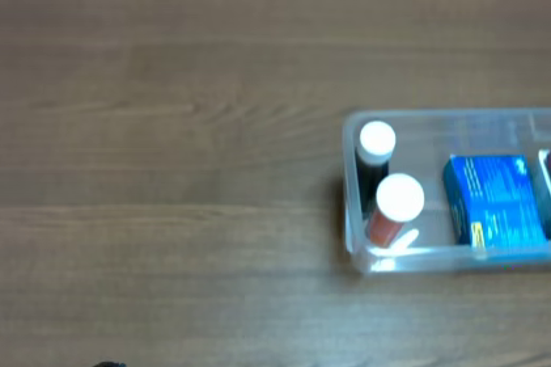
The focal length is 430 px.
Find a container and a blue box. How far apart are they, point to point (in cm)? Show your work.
Container: pixel (437, 133), depth ~ 40.0 cm
Blue box: pixel (487, 178), depth ~ 43.2 cm
Offset across the image ~ 7.0 cm
Depth offset = 43.2 - 40.0 = 3.2 cm
Straight-line distance = sqrt(offset across the image**2 + depth offset**2) = sqrt(7.0**2 + 3.2**2) = 7.7 cm
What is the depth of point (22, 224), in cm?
40.5
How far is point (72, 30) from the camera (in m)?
0.487
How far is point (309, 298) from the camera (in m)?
0.409
